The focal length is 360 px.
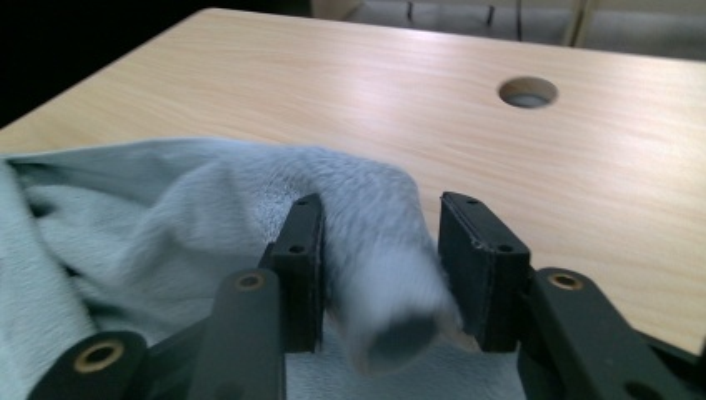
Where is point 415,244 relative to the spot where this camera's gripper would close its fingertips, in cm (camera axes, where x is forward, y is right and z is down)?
(-1.8, 0.8, 0.5)

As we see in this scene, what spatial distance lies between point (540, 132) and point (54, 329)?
1.129 feet

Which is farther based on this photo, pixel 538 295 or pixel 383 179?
pixel 383 179

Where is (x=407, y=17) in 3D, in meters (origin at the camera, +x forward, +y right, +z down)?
(1.920, 0.291, -0.969)

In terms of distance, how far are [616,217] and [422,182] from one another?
0.13 meters

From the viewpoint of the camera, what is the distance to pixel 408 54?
1.311 ft

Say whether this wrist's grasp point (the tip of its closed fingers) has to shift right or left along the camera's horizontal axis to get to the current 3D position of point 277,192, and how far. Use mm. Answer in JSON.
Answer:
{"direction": "left", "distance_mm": 38}

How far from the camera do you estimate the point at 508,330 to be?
7.5 cm

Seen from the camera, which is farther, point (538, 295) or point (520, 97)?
point (520, 97)

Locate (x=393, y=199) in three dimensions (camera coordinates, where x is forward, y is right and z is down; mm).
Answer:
(107, 12, 0)

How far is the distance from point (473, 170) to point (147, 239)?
0.716ft

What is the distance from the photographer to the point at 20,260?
0.698 ft

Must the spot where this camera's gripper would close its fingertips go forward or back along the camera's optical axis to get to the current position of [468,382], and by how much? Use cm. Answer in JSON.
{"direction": "forward", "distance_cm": 6.8}

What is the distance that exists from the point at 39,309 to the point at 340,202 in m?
0.20

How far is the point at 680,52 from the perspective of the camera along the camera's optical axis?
127.7cm

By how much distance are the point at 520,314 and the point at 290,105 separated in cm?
33.6

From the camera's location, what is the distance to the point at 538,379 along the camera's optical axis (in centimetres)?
6.4

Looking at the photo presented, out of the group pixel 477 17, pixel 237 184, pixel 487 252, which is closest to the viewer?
pixel 487 252

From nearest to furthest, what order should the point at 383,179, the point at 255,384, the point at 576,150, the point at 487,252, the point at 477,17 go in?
the point at 255,384, the point at 487,252, the point at 383,179, the point at 576,150, the point at 477,17

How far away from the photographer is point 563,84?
321 millimetres

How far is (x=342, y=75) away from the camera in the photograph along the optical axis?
0.39 m

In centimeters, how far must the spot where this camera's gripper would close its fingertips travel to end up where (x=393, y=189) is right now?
1.1

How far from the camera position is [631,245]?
0.699ft

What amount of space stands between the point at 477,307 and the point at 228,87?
41.2 centimetres

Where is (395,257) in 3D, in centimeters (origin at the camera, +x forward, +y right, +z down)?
(9.0, 1.1, 1.4)

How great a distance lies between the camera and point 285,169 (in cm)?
14.1

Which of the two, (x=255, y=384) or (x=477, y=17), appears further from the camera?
(x=477, y=17)
